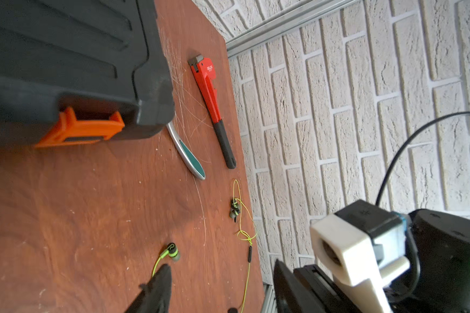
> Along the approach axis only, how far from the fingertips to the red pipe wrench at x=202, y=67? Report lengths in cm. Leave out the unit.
30.4
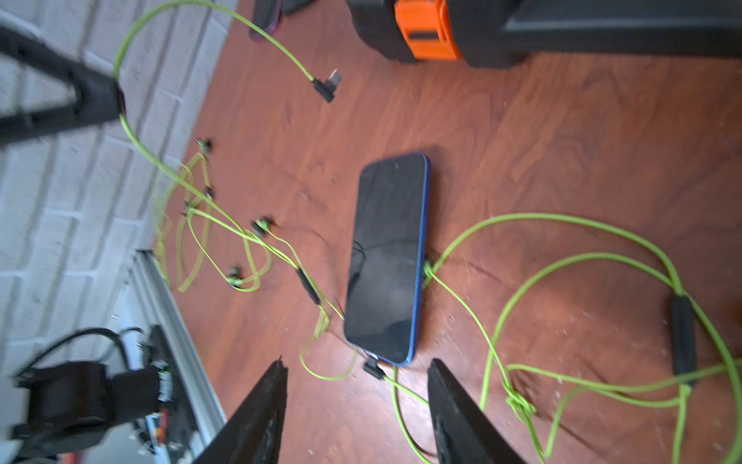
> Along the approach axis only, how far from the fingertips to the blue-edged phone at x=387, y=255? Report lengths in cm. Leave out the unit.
10.8
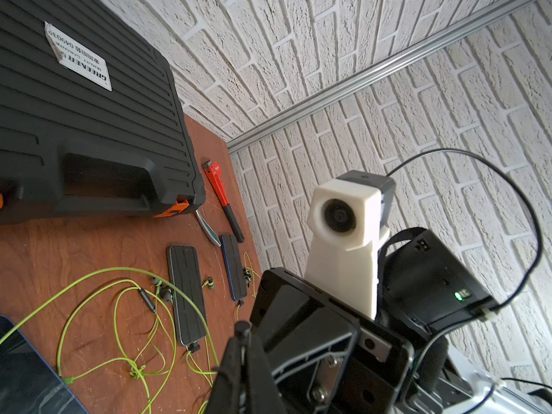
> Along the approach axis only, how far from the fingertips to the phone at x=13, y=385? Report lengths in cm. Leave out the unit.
4.2
